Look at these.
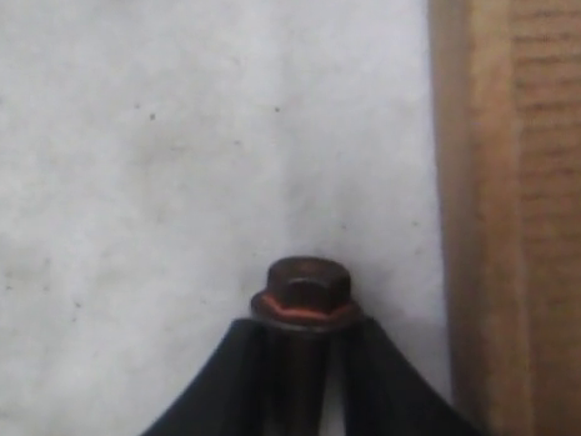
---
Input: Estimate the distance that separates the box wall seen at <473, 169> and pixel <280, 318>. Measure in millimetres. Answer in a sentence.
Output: Measured point to point, the box wall seen at <473, 169> and pixel <280, 318> are 43 millimetres apart.
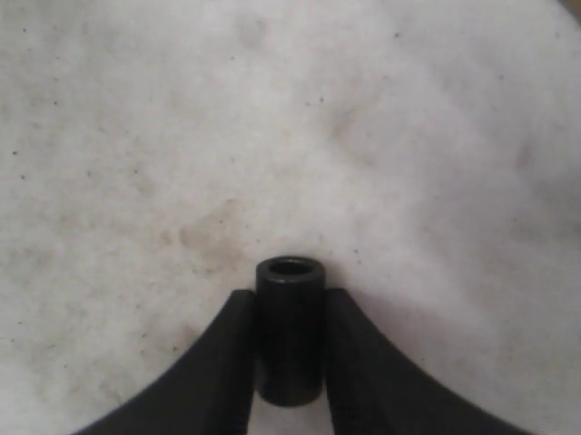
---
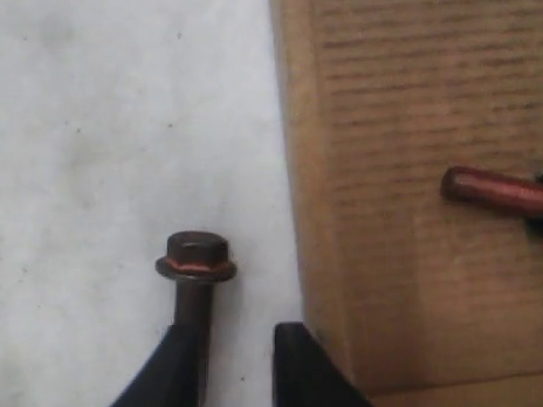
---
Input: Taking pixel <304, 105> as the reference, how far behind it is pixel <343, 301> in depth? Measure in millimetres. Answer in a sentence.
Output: From the camera, pixel <343, 301> is more distant than pixel <304, 105> by 45 millimetres.
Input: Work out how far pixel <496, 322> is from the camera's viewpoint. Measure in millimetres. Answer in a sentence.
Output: From where the picture was taken, pixel <496, 322> is about 165 millimetres away.
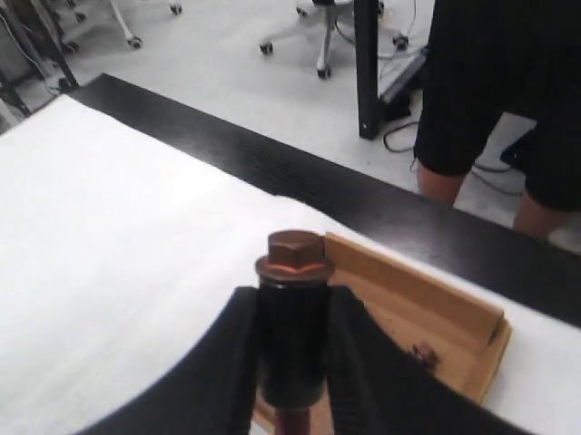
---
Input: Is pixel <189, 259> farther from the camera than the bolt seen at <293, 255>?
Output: Yes
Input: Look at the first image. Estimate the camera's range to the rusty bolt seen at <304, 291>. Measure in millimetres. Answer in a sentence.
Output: The rusty bolt seen at <304, 291> appears at a camera distance of 106 millimetres.
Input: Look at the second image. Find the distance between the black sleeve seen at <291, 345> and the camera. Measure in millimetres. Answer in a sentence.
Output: Measured from the camera, the black sleeve seen at <291, 345> is 106 millimetres away.
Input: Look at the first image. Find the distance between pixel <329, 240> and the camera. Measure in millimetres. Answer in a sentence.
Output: Along the camera's viewing axis, pixel <329, 240> is 119 millimetres out.
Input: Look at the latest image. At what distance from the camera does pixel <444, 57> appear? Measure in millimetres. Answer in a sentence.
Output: Pixel <444, 57> is at a depth of 711 millimetres.
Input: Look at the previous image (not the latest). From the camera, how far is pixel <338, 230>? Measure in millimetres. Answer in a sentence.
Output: The range from the camera to pixel <338, 230> is 156 millimetres.
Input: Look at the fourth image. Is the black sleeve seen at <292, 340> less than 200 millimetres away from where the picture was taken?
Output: Yes
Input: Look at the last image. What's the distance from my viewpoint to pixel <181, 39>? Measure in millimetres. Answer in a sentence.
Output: Pixel <181, 39> sits 2315 millimetres from the camera.
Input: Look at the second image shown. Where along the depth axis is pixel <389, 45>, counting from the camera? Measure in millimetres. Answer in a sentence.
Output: From the lens, pixel <389, 45> is about 107 millimetres away.
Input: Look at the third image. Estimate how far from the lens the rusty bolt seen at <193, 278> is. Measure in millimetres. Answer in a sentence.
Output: The rusty bolt seen at <193, 278> has a depth from the camera of 139 millimetres.
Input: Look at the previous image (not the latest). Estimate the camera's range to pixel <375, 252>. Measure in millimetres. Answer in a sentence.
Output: The z-distance from the camera to pixel <375, 252> is 158 millimetres.
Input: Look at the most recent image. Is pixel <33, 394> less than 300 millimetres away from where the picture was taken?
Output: No
